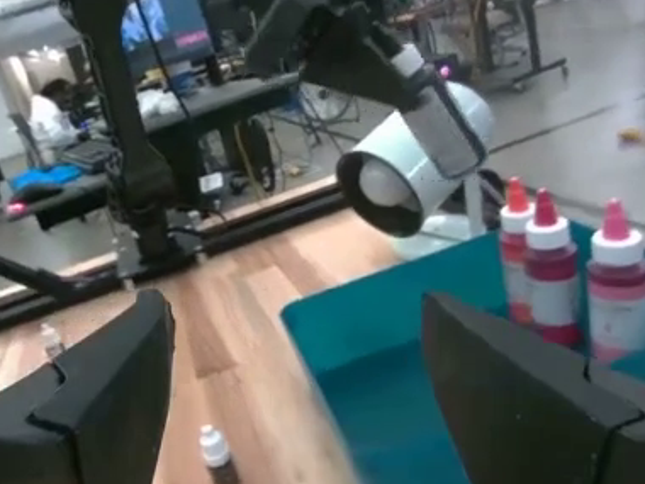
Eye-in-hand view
From the camera, which is not to the left of the other, the white ribbed cap at pixel (213, 440) or the bottle at pixel (620, 270)? -> The bottle.
Would an arrow drawn from the gripper pointing away from the bottle at pixel (620, 270) aim to the right or left? -> Left.
